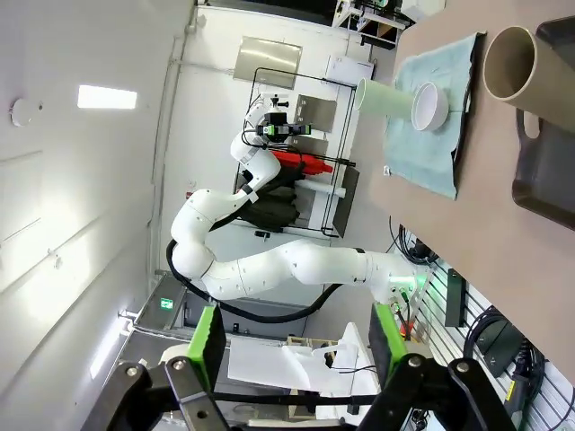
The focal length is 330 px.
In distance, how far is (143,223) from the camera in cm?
386.6

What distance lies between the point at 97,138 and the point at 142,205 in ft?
4.890

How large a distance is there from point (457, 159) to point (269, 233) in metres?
3.994

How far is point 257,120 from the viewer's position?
0.912 meters

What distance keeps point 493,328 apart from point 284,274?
553 mm

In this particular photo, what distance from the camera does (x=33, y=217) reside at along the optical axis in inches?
63.74

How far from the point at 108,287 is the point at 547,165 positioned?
3579 millimetres

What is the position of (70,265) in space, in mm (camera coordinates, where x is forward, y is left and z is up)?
(2152, 1742, -337)

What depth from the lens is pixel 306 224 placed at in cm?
457.5

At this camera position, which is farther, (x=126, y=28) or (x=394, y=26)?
(x=394, y=26)

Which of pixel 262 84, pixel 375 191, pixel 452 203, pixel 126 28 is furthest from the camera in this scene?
pixel 262 84

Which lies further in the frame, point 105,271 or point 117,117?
point 105,271

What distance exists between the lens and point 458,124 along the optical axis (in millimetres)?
575

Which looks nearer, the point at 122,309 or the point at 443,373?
the point at 443,373

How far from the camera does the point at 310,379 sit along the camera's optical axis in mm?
1008

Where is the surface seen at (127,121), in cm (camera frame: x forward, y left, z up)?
(287.7, 164.3, 101.0)

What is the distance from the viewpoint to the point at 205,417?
7.8 cm

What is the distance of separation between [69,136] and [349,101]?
3550 millimetres

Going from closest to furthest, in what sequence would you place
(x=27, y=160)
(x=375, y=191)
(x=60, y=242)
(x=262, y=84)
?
1. (x=375, y=191)
2. (x=27, y=160)
3. (x=60, y=242)
4. (x=262, y=84)

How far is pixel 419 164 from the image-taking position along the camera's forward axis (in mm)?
729

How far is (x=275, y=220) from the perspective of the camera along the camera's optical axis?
4.340 meters

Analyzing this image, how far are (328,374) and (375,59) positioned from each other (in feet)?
13.713

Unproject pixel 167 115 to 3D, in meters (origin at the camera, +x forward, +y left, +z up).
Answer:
(3.987, 1.652, 1.432)
